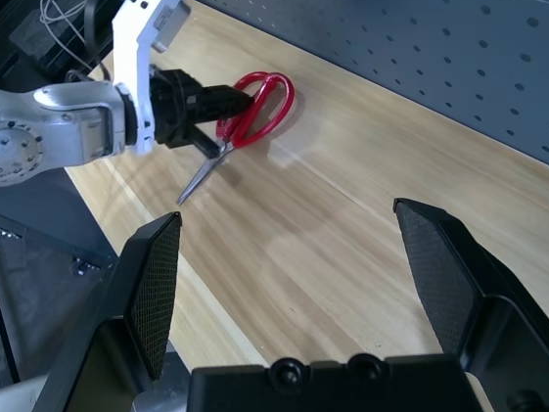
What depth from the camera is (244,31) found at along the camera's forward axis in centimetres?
45.2

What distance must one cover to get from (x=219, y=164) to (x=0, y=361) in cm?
131.7

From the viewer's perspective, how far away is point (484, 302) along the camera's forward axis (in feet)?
0.27

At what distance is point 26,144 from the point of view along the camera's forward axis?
0.27 metres

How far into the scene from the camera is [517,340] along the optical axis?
77mm

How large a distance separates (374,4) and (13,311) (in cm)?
155.5

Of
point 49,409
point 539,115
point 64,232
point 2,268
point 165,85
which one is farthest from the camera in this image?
point 2,268

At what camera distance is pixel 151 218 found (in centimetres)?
39.4

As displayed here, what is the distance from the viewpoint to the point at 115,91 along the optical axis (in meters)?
0.30

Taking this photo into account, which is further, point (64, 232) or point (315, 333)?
point (64, 232)

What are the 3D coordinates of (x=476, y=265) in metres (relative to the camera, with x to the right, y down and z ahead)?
(0.046, 0.013, 0.088)

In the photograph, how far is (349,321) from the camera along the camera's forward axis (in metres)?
0.28

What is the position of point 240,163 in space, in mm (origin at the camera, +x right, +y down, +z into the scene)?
(-33, -41, 377)

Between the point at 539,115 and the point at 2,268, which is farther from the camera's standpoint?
the point at 2,268

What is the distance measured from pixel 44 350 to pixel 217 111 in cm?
123.1

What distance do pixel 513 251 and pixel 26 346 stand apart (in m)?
1.46

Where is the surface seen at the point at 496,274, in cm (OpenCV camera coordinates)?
(4.9, 1.5, 8.5)

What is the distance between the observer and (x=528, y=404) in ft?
0.23

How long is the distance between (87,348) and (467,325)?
80mm

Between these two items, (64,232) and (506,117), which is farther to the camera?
(64,232)

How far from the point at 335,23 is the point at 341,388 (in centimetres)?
31.8

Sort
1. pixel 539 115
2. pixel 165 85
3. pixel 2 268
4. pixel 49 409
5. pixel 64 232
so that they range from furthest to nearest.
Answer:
pixel 2 268
pixel 64 232
pixel 165 85
pixel 539 115
pixel 49 409

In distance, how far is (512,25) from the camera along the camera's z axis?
0.656 ft
